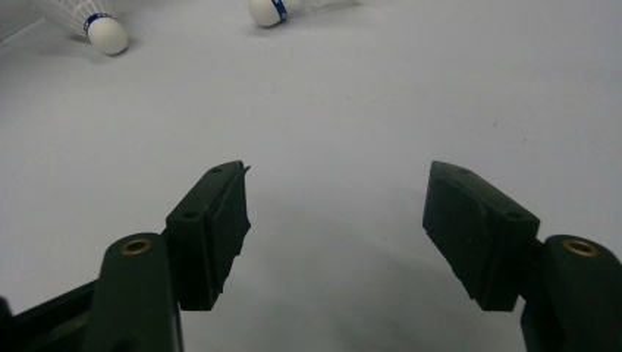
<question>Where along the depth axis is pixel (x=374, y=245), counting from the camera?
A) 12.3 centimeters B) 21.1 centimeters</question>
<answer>A</answer>
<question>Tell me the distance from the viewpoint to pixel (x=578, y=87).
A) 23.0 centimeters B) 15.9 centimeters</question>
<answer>B</answer>
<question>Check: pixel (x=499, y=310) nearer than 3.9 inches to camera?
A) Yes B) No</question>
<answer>A</answer>
